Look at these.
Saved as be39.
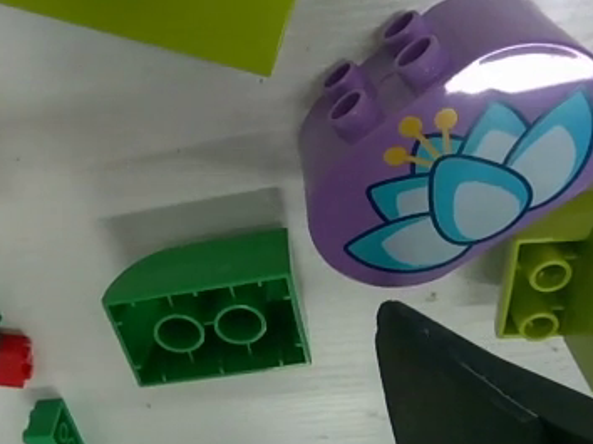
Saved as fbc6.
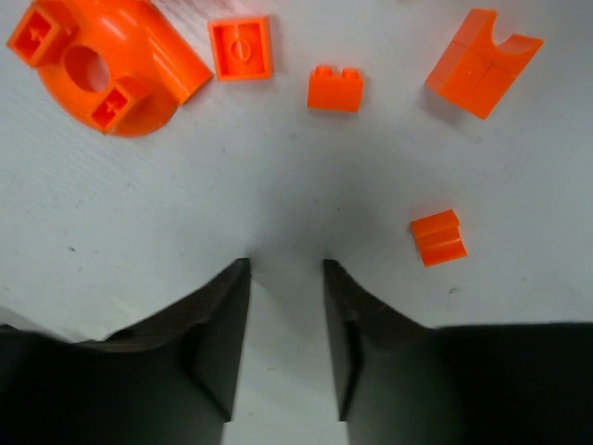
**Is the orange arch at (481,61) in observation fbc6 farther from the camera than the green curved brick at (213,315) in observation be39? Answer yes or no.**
no

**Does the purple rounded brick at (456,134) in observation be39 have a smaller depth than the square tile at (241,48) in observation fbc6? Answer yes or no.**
no

